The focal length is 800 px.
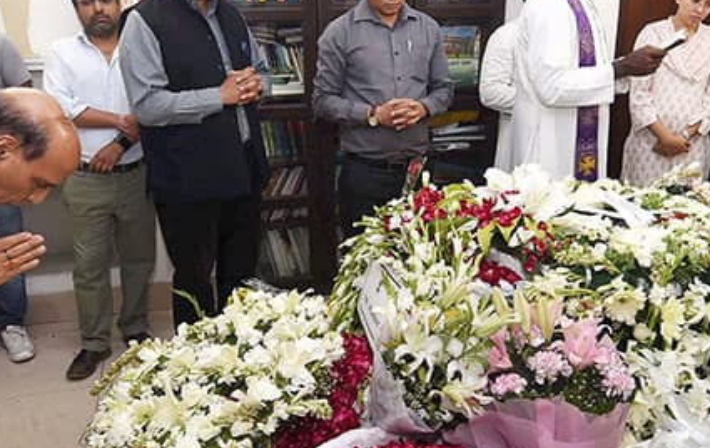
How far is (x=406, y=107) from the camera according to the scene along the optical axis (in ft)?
10.2

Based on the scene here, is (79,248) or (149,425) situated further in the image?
(79,248)

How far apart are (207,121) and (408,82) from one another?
2.70ft

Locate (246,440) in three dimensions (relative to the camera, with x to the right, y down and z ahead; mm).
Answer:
(-191, 390, 1426)

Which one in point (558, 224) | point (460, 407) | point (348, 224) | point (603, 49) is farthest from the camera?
point (348, 224)

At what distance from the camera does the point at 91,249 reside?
3.42 metres

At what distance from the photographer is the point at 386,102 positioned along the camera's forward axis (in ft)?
10.3

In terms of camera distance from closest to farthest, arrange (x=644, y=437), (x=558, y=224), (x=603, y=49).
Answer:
(x=644, y=437) < (x=558, y=224) < (x=603, y=49)

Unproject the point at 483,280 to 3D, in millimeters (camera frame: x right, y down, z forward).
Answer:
(241, 106, 1468)

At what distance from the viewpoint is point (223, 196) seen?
3.04 m

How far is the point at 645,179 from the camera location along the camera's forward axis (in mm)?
3636

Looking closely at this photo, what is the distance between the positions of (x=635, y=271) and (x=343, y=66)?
78.3 inches

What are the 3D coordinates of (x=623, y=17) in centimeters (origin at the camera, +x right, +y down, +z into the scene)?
(132, -100, 395)

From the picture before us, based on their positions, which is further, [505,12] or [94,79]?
[505,12]

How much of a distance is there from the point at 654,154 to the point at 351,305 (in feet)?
7.70

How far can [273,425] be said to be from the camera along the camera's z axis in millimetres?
1433

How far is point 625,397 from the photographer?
116cm

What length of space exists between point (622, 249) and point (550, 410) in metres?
0.49

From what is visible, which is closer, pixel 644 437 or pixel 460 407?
pixel 460 407

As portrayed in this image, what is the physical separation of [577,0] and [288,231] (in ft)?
6.06

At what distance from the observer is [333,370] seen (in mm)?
1574

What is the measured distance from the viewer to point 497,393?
1.15 metres

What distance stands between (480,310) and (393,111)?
1.90 m
